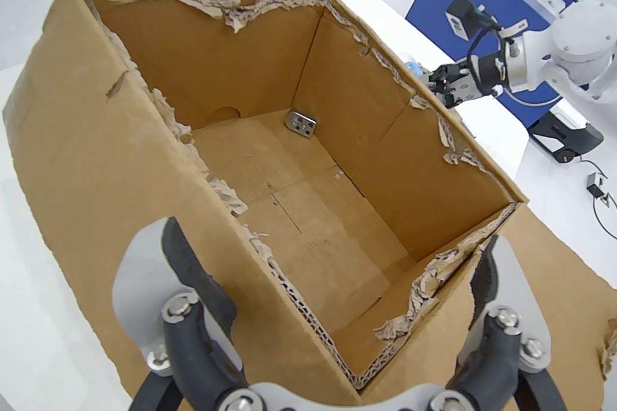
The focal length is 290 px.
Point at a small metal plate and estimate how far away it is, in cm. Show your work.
Location: (300, 124)
Endpoints: (285, 117), (314, 130)
Size in the image = √((314 − 285)² + (130 − 117)²) = 32 px
Actual size ≈ 4.6 cm
Depth = focal length × actual size / size in the image = 290 × 4.6 / 32 = 41.7 cm
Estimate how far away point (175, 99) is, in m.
0.29
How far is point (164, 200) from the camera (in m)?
0.14
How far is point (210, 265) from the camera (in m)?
0.13
